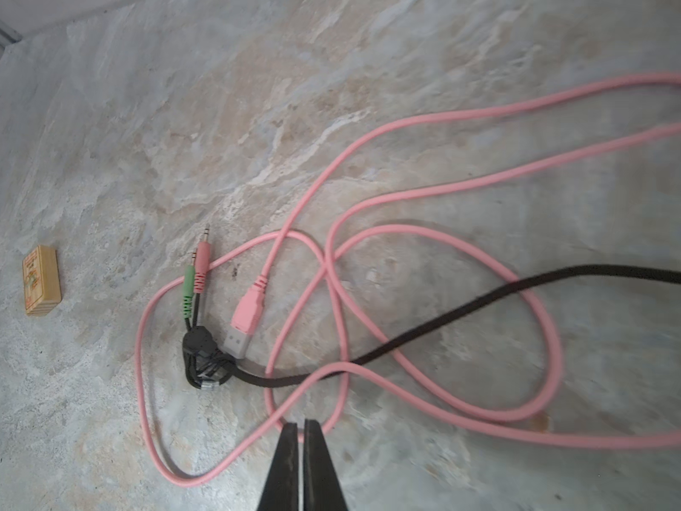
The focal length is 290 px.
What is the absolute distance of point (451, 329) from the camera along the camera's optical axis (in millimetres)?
149

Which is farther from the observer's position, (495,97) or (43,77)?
(43,77)

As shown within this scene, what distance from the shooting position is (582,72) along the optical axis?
0.552 feet

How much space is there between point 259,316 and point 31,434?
240 millimetres

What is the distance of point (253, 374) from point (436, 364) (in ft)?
0.34

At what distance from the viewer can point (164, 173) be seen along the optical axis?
23.8 cm

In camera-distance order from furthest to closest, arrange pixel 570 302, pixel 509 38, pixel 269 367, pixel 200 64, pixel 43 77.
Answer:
pixel 43 77 > pixel 200 64 > pixel 509 38 > pixel 269 367 > pixel 570 302

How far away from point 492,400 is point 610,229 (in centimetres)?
8.7

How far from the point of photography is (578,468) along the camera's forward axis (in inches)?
4.88

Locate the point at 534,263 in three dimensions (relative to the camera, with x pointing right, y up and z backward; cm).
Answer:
(8.9, -0.4, -14.9)

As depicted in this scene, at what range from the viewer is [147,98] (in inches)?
10.79

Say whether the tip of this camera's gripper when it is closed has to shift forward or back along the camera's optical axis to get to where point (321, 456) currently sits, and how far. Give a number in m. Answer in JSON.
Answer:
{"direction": "back", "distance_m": 0.018}

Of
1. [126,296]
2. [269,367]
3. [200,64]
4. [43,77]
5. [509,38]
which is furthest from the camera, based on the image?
[43,77]

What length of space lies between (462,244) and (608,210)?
60 mm

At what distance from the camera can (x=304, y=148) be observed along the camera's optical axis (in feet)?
0.67

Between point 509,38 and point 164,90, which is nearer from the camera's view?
point 509,38

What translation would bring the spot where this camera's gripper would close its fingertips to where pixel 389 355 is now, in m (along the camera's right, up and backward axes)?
(0.039, 0.007, -0.063)

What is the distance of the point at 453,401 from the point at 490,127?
0.13 metres

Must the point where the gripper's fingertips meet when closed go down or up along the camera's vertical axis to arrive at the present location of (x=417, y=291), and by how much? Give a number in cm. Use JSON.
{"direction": "up", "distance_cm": 3.8}

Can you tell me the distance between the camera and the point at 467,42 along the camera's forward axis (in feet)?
0.63

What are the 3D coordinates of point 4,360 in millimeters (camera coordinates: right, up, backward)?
(-336, -96, -236)

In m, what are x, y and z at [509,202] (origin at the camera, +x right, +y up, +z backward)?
(0.082, 0.024, -0.159)

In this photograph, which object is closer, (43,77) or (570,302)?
(570,302)

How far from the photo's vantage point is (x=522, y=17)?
186 mm

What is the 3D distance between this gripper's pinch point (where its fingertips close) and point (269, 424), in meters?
0.07

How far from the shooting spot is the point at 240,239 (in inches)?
7.77

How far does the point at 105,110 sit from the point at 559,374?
0.43m
